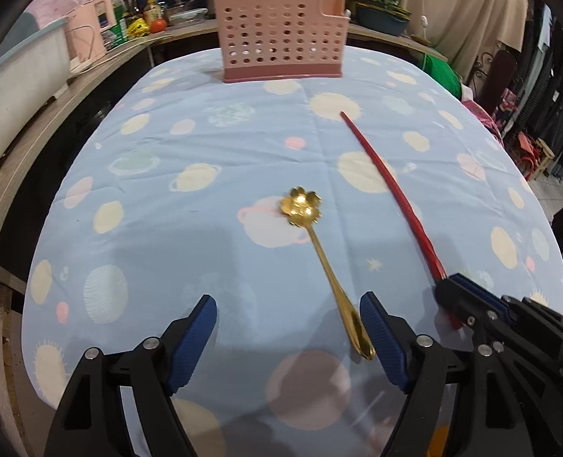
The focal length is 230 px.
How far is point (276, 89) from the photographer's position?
0.264m

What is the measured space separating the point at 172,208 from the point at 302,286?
11.5cm

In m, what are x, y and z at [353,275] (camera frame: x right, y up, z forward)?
(0.046, -0.029, 0.139)

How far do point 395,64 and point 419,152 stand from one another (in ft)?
1.243

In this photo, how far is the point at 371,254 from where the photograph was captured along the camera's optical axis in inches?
5.75

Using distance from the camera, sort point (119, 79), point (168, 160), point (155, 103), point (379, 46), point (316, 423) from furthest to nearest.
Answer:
point (379, 46)
point (119, 79)
point (155, 103)
point (168, 160)
point (316, 423)

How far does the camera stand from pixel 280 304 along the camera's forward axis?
0.130 m

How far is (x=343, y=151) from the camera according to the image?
0.651ft

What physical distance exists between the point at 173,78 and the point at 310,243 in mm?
395

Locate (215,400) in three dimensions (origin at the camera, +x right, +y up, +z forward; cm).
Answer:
(-3.8, -9.6, 9.9)

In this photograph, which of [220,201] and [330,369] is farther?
[220,201]

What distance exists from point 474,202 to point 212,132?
28.0cm

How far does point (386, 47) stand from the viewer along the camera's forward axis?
2.096 ft

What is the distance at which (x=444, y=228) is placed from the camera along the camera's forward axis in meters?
0.156

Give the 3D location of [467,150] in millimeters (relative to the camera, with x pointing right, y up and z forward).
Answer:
(241, 104, 215)

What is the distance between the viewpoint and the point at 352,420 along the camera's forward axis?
91 millimetres

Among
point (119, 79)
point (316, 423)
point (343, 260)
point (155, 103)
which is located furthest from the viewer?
point (119, 79)

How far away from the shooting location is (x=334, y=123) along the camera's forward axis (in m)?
0.223

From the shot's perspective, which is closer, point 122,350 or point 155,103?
point 122,350

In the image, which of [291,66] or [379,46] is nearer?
[291,66]

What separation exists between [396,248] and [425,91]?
359 millimetres

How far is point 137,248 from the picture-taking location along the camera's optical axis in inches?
5.81

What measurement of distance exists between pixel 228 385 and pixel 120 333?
8.2 centimetres
